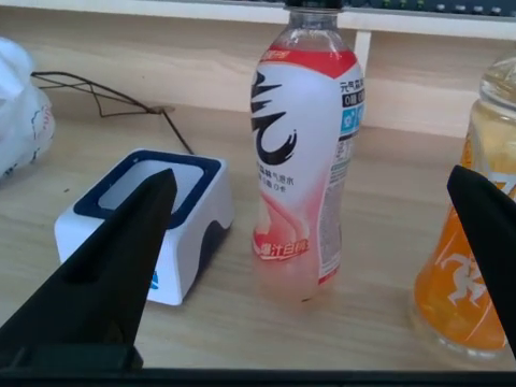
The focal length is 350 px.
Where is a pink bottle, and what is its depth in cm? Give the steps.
Pixel: (306, 161)
Edge pixels: (256, 149), (350, 149)
Apparent size = 350 - 256 = 94 px
Physical size: about 5.3 cm
Depth = focal length * physical size / apparent size = 350 * 5.3 / 94 = 19.7 cm
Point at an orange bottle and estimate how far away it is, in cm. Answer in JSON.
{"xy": [466, 267], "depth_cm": 19.5}
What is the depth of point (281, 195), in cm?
20.7
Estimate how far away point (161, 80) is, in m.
0.616
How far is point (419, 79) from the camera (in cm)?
48.4
